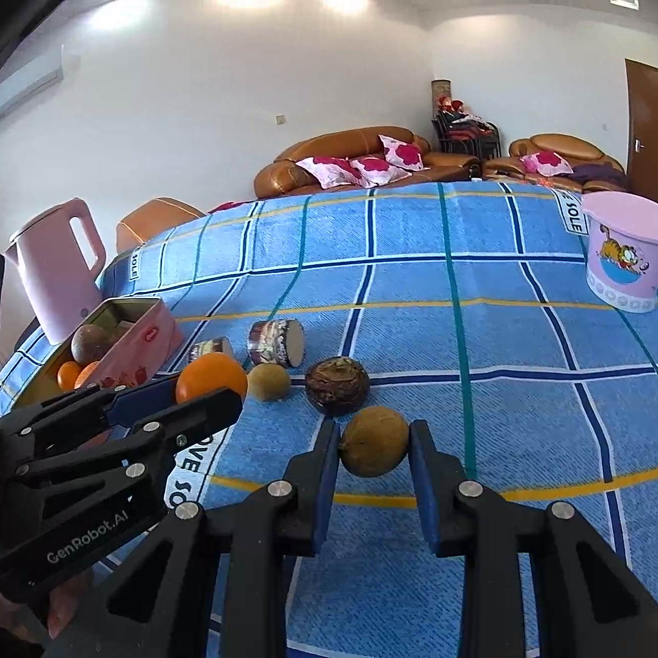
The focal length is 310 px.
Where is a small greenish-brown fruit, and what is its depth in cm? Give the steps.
Position in the image: (269, 382)
Edges: (267, 362), (270, 402)
Size in the image = sqrt((270 - 267)^2 + (402 - 362)^2) = 40 px
Physical size ≈ 2.5 cm
Depth = focal length * physical size / size in the image = 310 * 2.5 / 40 = 19.4 cm
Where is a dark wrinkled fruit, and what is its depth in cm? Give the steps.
Position in the image: (337, 386)
Edges: (307, 397), (367, 374)
Size in the image = sqrt((367 - 307)^2 + (397 - 374)^2) = 64 px
Physical size ≈ 3.6 cm
Depth = focal length * physical size / size in the image = 310 * 3.6 / 64 = 17.4 cm
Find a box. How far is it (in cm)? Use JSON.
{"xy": [133, 338], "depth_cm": 20.5}
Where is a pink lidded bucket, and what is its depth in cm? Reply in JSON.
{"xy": [628, 253], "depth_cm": 17.6}
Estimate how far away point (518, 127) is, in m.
2.766
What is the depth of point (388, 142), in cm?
253.1
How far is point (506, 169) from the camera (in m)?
2.500
